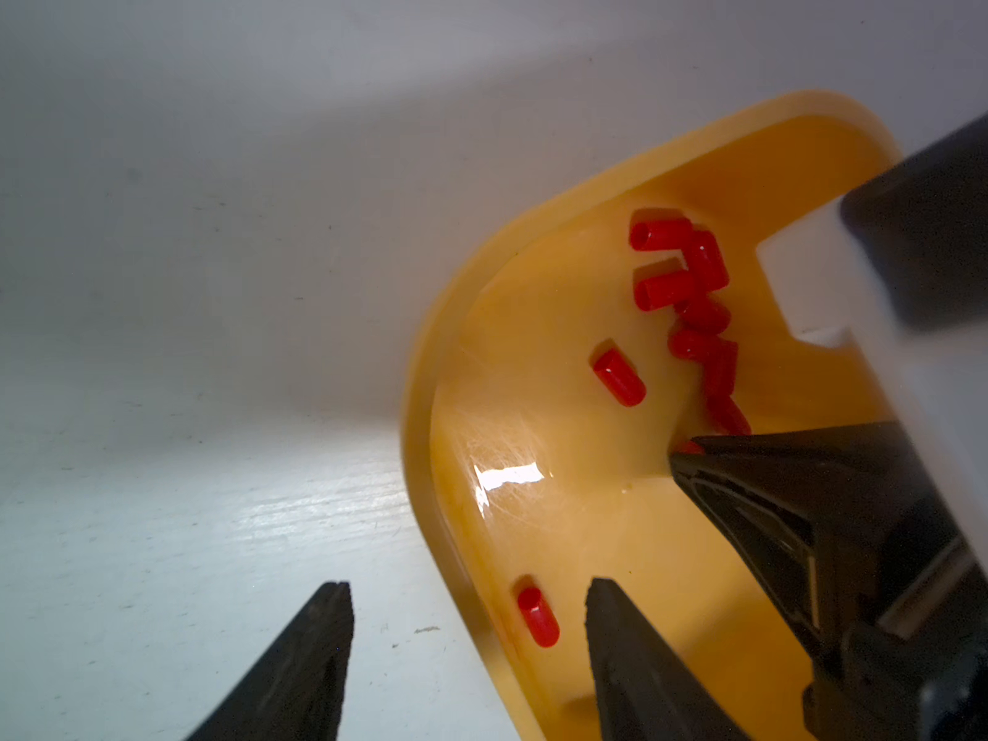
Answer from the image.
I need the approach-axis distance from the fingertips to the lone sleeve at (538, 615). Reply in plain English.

Only counting the approach direction, the lone sleeve at (538, 615) is forward of the fingertip plane by 4.7 cm.

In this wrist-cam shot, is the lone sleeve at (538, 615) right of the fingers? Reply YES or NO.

YES.

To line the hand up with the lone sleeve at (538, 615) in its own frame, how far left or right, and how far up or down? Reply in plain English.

The alignment correction needed for the lone sleeve at (538, 615) in the end effector's frame is 2.6 cm to the right and 7.7 cm down.

